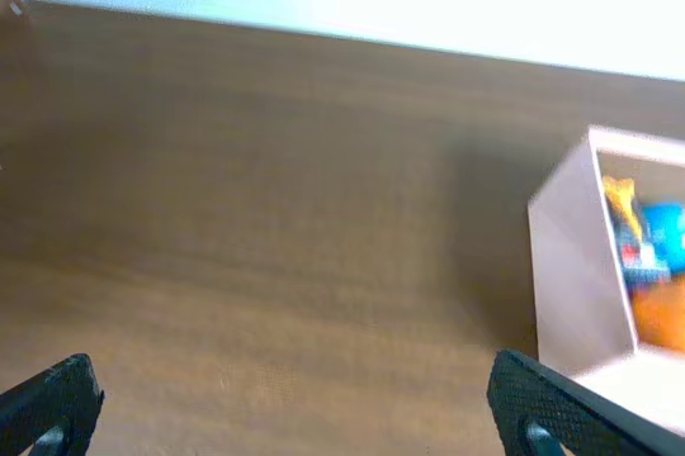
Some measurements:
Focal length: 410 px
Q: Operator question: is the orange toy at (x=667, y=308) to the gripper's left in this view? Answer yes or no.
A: no
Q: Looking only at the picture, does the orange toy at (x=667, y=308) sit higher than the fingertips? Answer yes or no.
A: yes
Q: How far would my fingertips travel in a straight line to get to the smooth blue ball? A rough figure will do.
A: 0.39 metres
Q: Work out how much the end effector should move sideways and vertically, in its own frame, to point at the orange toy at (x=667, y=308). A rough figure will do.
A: right by 0.24 metres and down by 0.09 metres
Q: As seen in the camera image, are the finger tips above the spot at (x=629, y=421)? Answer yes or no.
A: yes
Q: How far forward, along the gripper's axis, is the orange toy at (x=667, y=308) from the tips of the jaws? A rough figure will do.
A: 0.14 metres
